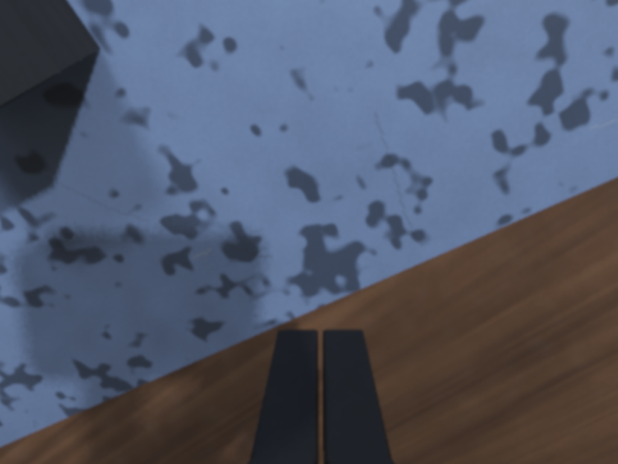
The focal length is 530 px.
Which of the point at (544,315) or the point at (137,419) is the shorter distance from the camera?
The point at (544,315)
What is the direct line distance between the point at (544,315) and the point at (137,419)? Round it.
12 cm
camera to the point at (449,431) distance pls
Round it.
16 cm
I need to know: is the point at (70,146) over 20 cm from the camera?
No
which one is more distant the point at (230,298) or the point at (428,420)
The point at (428,420)
